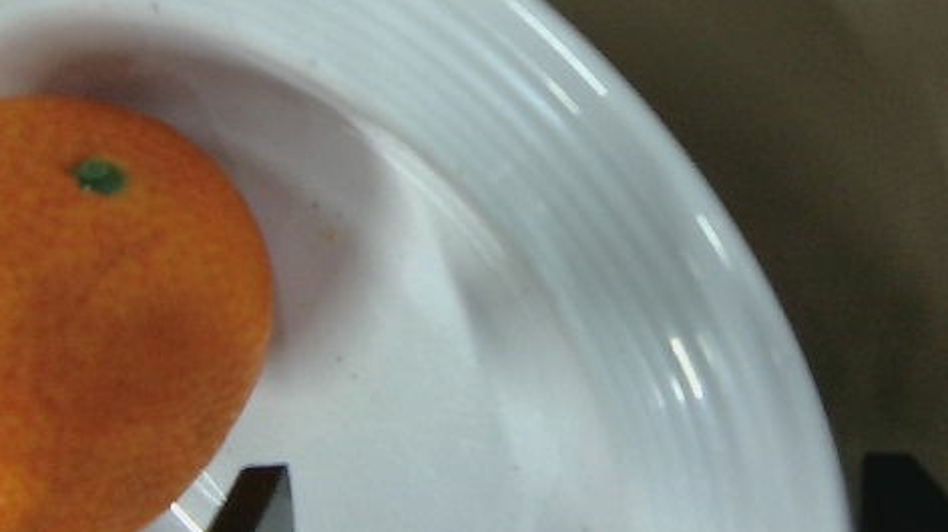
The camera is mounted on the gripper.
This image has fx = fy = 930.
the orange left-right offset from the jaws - left: 7 centimeters
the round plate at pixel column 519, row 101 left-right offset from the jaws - left: 1 centimeter
